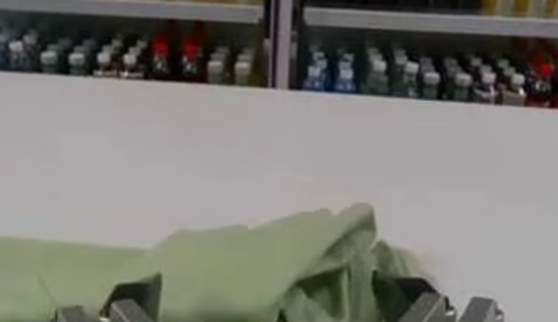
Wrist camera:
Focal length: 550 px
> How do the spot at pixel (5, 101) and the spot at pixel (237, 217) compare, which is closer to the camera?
the spot at pixel (237, 217)
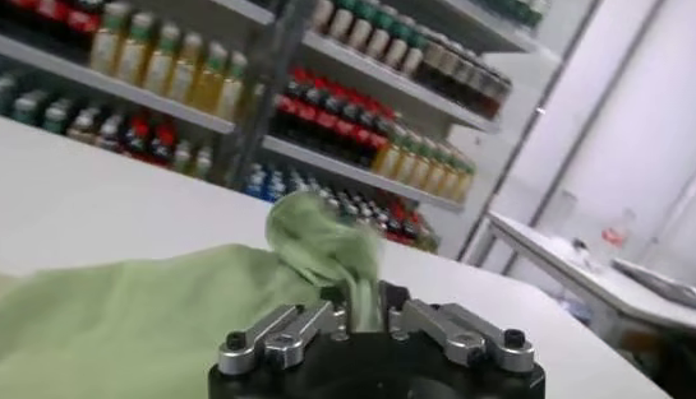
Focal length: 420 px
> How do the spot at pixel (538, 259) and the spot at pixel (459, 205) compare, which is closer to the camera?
the spot at pixel (538, 259)
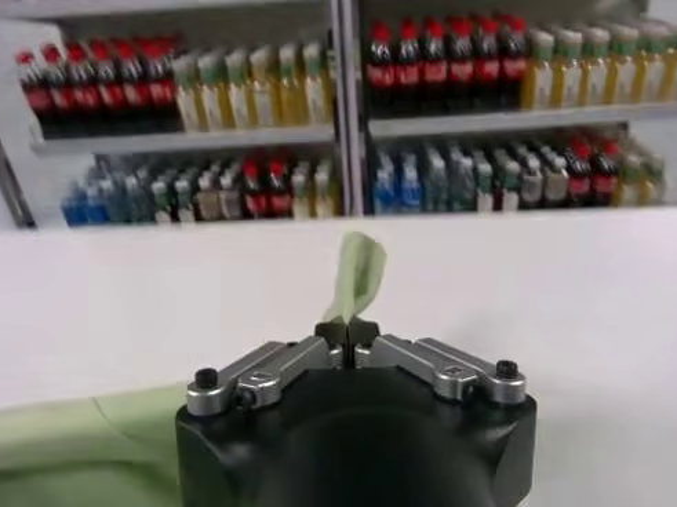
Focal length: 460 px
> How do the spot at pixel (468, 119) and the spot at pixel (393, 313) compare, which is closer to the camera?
the spot at pixel (393, 313)
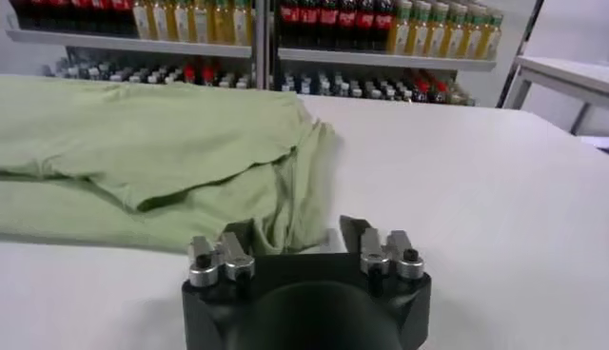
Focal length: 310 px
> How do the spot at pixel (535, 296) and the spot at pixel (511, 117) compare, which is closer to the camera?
the spot at pixel (535, 296)
